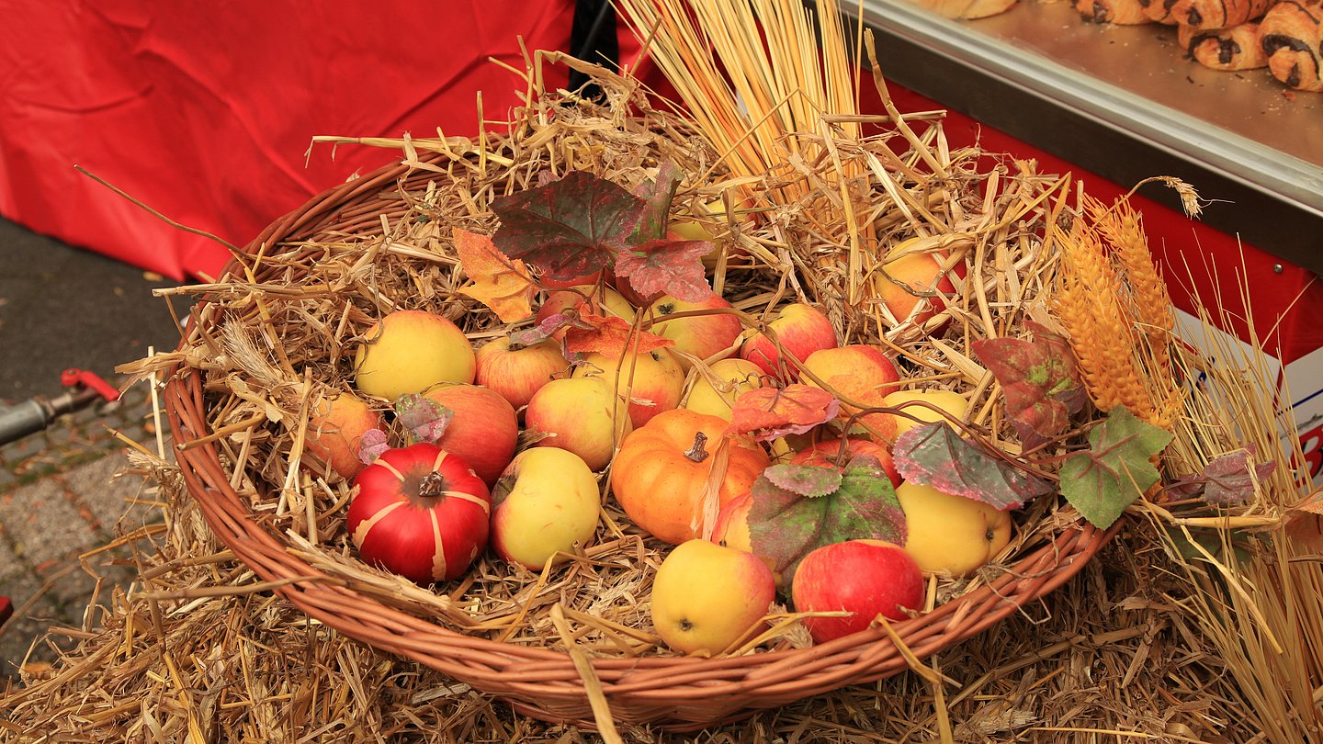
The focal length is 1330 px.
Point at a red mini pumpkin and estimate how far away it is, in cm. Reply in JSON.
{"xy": [420, 513], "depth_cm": 79.9}
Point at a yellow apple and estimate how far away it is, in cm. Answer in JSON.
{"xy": [709, 597], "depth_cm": 71.9}
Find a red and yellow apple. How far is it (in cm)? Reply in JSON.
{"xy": [856, 587], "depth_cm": 71.8}
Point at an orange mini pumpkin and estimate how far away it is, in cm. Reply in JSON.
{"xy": [680, 471], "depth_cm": 81.4}
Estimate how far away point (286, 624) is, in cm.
87.8
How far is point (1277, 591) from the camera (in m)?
0.80
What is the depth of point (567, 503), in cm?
82.6
